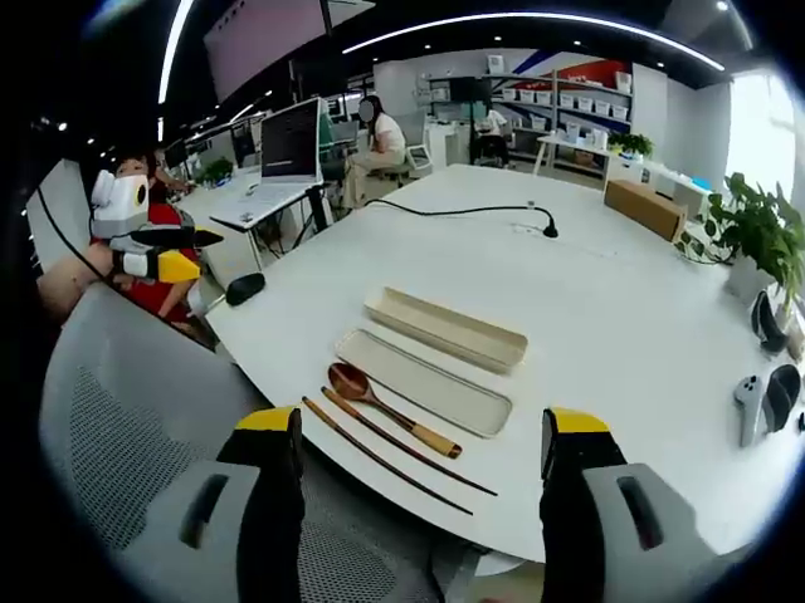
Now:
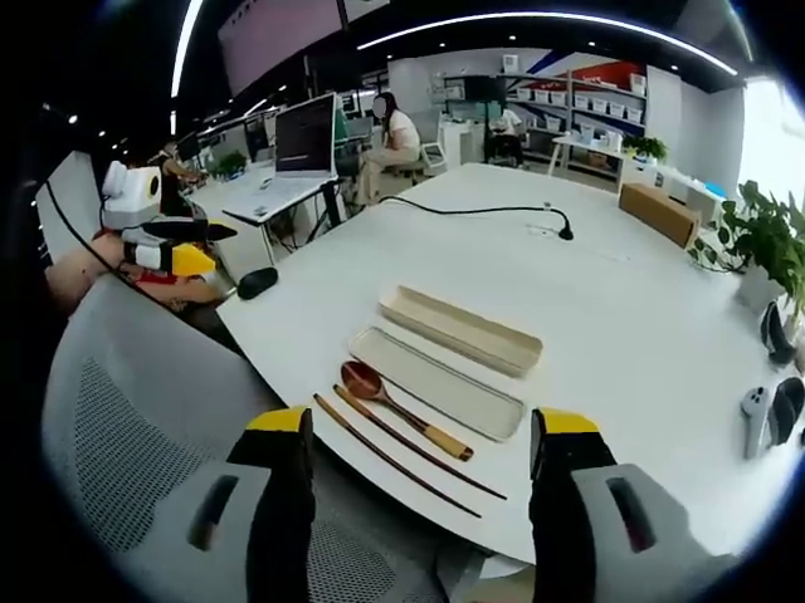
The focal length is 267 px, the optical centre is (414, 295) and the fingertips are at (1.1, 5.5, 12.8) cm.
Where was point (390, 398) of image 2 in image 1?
[377, 399]
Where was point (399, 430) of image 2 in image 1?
[386, 429]
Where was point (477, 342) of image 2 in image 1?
[463, 341]
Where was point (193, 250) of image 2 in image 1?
[179, 257]
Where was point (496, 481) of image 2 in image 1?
[486, 478]
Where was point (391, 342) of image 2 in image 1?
[378, 343]
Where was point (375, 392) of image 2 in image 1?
[362, 393]
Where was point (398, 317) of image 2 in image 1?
[385, 318]
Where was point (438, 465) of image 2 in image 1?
[426, 463]
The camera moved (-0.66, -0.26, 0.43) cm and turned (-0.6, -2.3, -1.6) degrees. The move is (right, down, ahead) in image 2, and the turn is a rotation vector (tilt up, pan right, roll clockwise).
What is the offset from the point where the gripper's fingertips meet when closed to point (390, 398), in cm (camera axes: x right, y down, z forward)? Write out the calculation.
Match in image 1: (377, 399)
Lens distortion: small
With the camera's turn undone = (377, 399) rotated by (0.6, 2.3, 1.6) degrees = (385, 394)
Parallax in x = 385 − 390 = -5 px, too small to triangulate
Estimated depth ≈ 29.1 cm
Right of the camera ≈ -2.7 cm
Down from the camera ≈ 11.9 cm
From the fingertips = (right, down, depth) − fingertips = (-2.7, 11.9, 29.1) − (1.1, 5.5, 12.8) = (-3.8, 6.4, 16.3) cm
Would closing now pinch that exact spot? no
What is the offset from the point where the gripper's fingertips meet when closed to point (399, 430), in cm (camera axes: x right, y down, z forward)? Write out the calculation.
Match in image 1: (386, 429)
Lens distortion: small
With the camera's turn undone = (386, 429) rotated by (0.6, 2.3, 1.6) degrees = (393, 424)
Parallax in x = 393 − 399 = -6 px, too small to triangulate
Estimated depth ≈ 26.5 cm
Right of the camera ≈ -1.6 cm
Down from the camera ≈ 14.7 cm
From the fingertips = (right, down, depth) − fingertips = (-1.6, 14.7, 26.5) − (1.1, 5.5, 12.8) = (-2.7, 9.2, 13.7) cm
Would closing now pinch that exact spot? no
